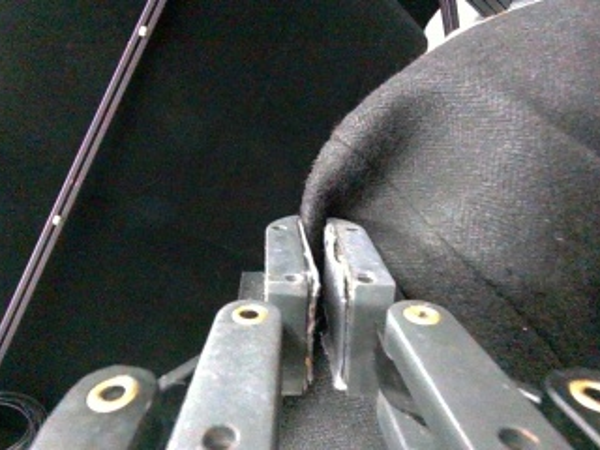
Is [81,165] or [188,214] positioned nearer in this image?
[81,165]

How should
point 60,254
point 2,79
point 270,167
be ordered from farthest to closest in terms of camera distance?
point 270,167 → point 60,254 → point 2,79

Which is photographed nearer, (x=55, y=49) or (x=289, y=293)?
(x=289, y=293)

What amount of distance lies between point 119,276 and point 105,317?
13.1 centimetres

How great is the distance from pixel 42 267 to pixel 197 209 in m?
0.427

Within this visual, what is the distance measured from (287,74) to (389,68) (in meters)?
0.342

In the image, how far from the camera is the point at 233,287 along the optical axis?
127.0 cm

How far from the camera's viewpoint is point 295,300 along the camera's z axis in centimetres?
8.2

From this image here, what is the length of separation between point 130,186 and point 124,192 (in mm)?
21

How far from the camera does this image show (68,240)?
1.055m

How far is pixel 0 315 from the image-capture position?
102.8 cm

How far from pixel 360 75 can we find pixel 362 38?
108 millimetres

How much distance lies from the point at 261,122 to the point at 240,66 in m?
0.163

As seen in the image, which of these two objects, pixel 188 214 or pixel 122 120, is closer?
pixel 122 120

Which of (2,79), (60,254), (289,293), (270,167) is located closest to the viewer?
(289,293)

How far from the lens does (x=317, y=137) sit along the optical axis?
1.257 meters

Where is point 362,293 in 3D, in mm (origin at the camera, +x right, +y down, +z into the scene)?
(12, 13, 79)

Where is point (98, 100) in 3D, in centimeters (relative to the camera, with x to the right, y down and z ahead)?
(-50.6, -31.3, 99.1)

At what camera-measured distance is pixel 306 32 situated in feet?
3.839

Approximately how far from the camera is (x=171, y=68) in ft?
3.458

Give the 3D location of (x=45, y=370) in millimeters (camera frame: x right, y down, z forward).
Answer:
(-727, 416, 1119)

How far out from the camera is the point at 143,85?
103.6 centimetres

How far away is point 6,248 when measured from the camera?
99.4cm
